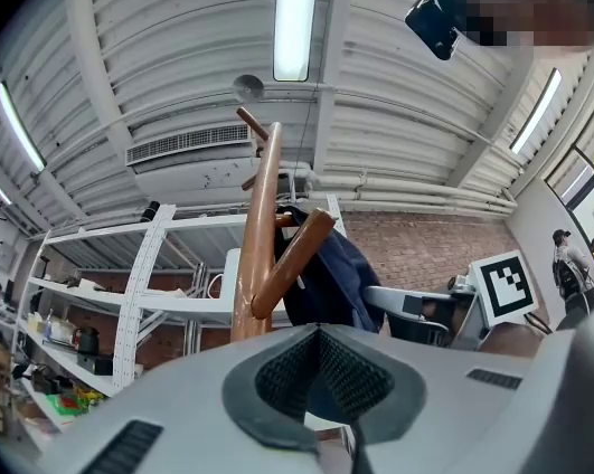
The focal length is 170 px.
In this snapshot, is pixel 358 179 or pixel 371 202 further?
pixel 371 202

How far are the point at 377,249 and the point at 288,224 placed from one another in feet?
4.988

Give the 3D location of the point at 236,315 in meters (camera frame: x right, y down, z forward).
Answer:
(-0.048, 0.061, 0.121)

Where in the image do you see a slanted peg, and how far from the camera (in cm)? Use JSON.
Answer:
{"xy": [293, 255], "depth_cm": 10.9}

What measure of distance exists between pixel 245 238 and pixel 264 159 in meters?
0.161

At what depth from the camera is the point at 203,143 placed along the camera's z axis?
1186 mm

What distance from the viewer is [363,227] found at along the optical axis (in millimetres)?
1663

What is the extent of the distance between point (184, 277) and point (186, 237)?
60.0 centimetres

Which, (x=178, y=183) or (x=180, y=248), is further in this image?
(x=178, y=183)

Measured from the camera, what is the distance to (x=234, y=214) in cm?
167.5

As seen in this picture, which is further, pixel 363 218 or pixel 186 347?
pixel 363 218

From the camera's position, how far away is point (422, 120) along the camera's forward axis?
121.4 cm

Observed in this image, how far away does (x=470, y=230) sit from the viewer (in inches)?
67.35

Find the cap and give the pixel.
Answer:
[338,283]

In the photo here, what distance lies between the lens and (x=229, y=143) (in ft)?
3.920

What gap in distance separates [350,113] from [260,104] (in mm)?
790

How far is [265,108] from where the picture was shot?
125.8 centimetres

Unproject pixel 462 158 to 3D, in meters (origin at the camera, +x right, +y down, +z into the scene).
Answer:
(2.094, -1.059, 1.472)

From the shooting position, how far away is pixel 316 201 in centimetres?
161.2
